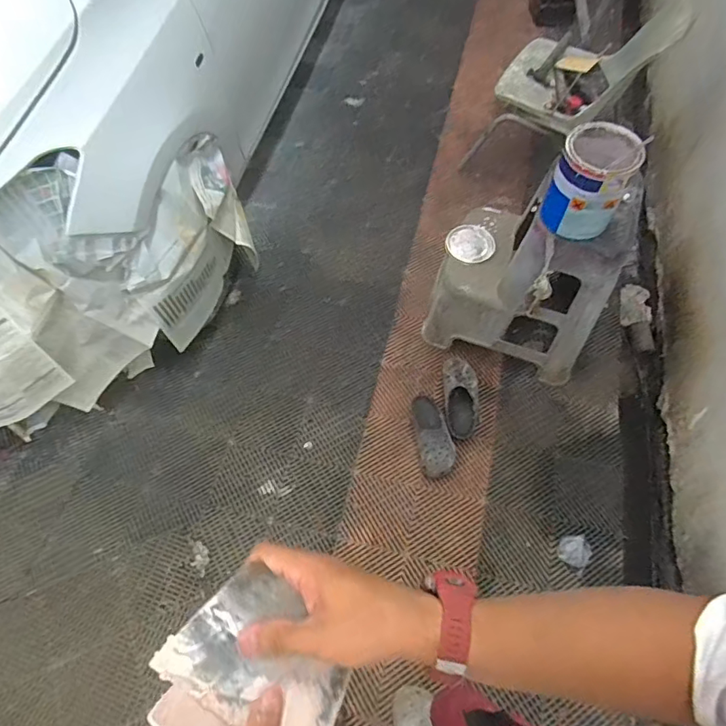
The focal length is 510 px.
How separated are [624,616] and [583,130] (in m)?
1.077

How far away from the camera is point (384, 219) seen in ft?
6.613

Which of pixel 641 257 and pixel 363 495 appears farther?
pixel 641 257

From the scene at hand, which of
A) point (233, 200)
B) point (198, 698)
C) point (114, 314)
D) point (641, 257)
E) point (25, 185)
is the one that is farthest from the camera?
point (641, 257)

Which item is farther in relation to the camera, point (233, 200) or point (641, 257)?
point (641, 257)

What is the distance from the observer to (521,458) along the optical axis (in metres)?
1.584

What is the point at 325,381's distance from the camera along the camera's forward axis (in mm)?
1748

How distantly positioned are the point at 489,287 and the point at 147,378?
117.9 cm

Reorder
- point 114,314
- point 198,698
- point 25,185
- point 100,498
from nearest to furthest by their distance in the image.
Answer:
1. point 198,698
2. point 25,185
3. point 114,314
4. point 100,498

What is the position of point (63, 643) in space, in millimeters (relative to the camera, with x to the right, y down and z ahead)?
(-764, 716, 1299)

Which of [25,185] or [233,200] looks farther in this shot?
[233,200]

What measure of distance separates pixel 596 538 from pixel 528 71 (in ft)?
5.601

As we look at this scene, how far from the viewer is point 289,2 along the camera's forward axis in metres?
1.893

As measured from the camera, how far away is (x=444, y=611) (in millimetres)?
385

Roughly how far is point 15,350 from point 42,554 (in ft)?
2.047

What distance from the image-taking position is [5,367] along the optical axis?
1.197 m

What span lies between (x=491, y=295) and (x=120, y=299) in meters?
1.048

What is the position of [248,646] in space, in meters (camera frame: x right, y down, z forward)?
(-0.087, 0.215, 0.387)

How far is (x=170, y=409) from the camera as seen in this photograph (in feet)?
5.516

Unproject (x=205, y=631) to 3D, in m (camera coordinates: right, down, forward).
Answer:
(-0.117, 0.200, 0.379)

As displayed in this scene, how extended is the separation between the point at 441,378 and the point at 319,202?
0.881 metres

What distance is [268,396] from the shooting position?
171.9cm

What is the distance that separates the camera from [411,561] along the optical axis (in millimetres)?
1460
